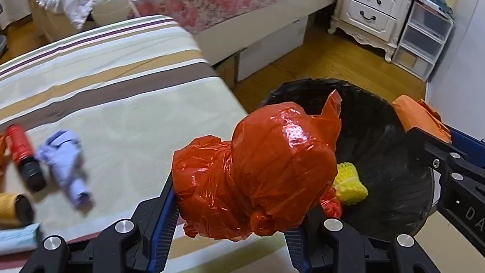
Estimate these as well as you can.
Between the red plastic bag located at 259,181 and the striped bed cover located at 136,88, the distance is twenty centimetres.
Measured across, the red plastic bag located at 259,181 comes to four centimetres.
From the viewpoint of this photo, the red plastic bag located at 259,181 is seven centimetres away.
